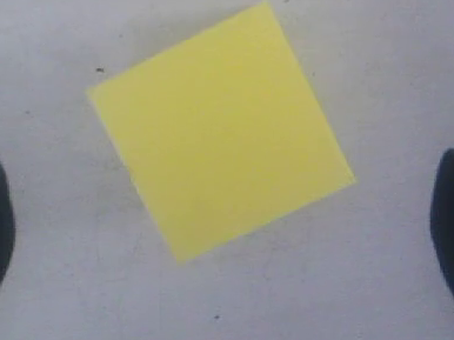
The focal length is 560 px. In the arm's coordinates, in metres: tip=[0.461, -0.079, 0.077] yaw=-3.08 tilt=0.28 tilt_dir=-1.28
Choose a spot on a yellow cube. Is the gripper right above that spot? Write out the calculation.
Yellow cube: at (221, 128)
Going straight down, the gripper lands at: (220, 172)
Error right in the picture ~ 0.000 m
Error up in the picture ~ 0.013 m
Picture right, in the arm's axes = (cos(yaw), sin(yaw)) = (cos(-3.08), sin(-3.08)) = (-0.998, -0.062)
Picture up, in the arm's axes = (-sin(yaw), cos(yaw)) = (0.062, -0.998)
Move = error right * picture right + error up * picture up = 0.000 * (-0.998, -0.062) + 0.013 * (0.062, -0.998) = (0.001, -0.013) m
New position = tip + move = (0.461, -0.079) + (0.001, -0.013) = (0.462, -0.092) m
Distance to move = sqrt(0.001**2 + (-0.013)**2) = 0.013 m
Lined up (within 0.02 m)? 0.013 < 0.02, so yes
